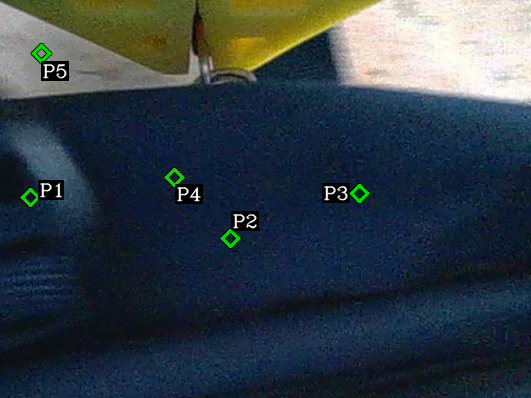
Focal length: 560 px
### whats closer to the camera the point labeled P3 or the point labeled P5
the point labeled P3

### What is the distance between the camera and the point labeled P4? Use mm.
roughly 84 millimetres

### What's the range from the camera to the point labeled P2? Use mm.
roughly 84 millimetres

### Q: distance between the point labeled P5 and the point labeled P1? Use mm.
roughly 47 millimetres

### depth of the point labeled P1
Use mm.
roughly 81 millimetres

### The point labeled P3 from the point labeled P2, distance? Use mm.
roughly 21 millimetres

